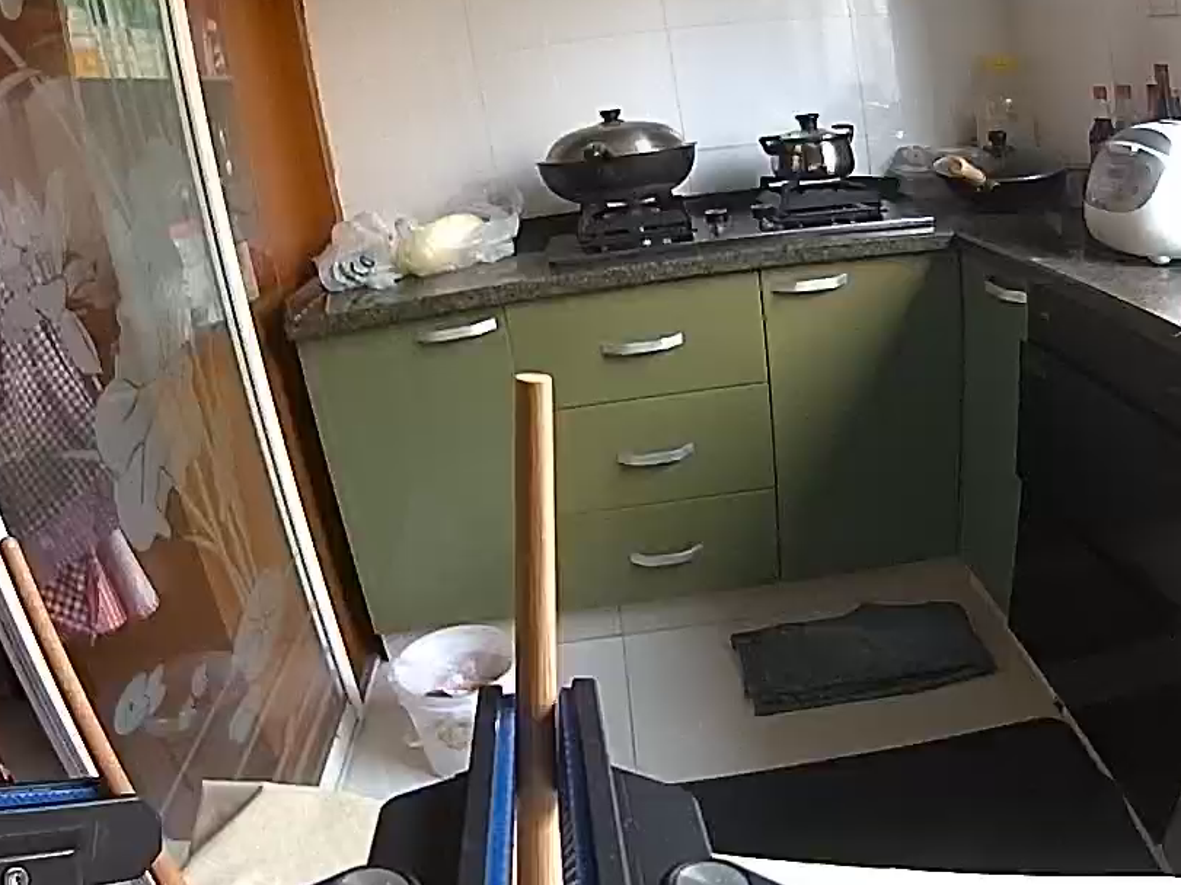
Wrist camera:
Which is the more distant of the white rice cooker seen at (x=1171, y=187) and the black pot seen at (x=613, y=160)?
The black pot is the farther one.
